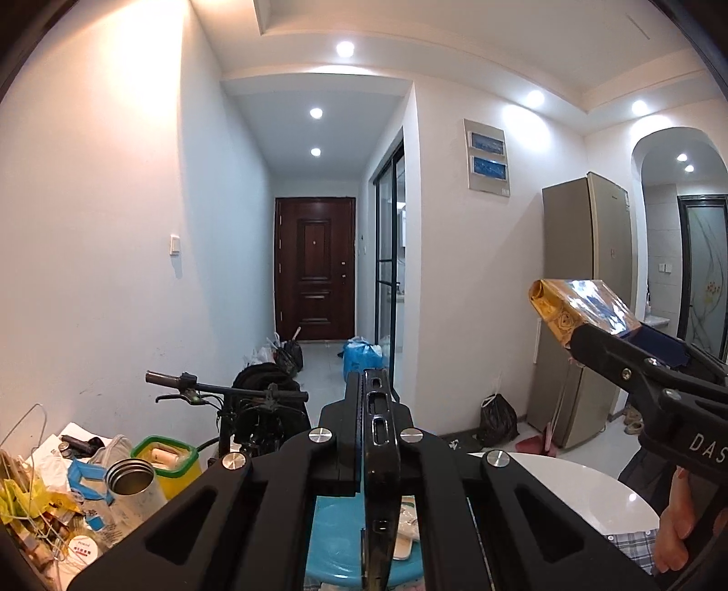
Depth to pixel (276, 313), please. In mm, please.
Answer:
3993 millimeters.
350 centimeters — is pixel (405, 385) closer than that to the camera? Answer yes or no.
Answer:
Yes.
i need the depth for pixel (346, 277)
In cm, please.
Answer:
408.7 centimeters.
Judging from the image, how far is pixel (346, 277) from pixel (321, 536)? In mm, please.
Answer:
3843 millimeters.
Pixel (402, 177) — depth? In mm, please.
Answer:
2117 millimeters.
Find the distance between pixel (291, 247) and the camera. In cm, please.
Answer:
390.0 centimeters.
